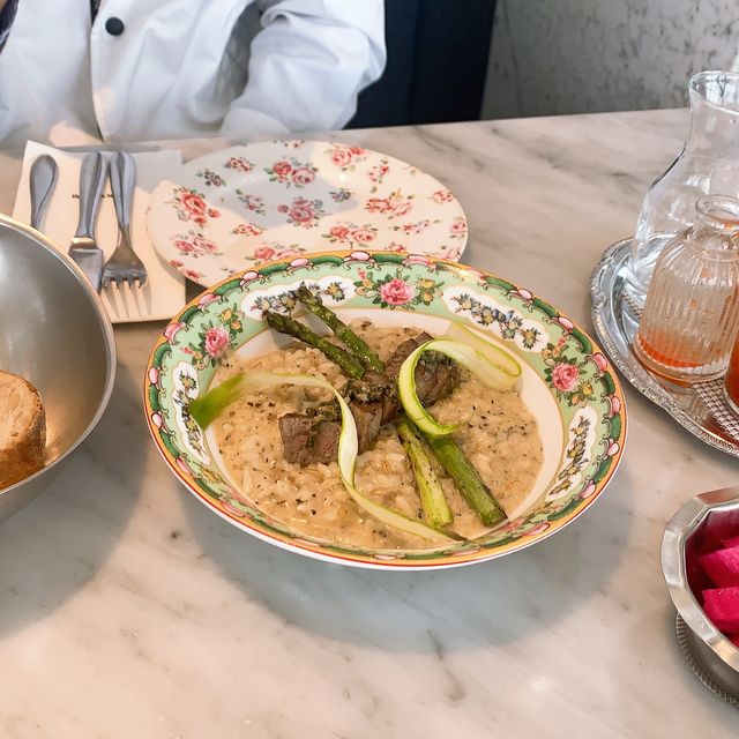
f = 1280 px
**Give the depth of the risotto dish near 396,434 relative to the camera. I need it in mm.**
633

**Give the depth of the white paper napkin near 66,224 relative to the camera. I need it in mm.**
788

**Give the depth of the silver knife near 89,217 relative to the camera. I need it in mm.**
778

**Give the depth of the shaved asparagus ribbon near 344,439 relative to the camera. I need it in mm.**
597

**Give the depth of the spot at 99,64 relative to the camera. I need it in mm.**
951

**Give the depth of the spot at 605,404 relative to the camera. I need it in mm.**
614

**Tell me the distance between the camera and the spot at 194,349. I need it in mm.**
642

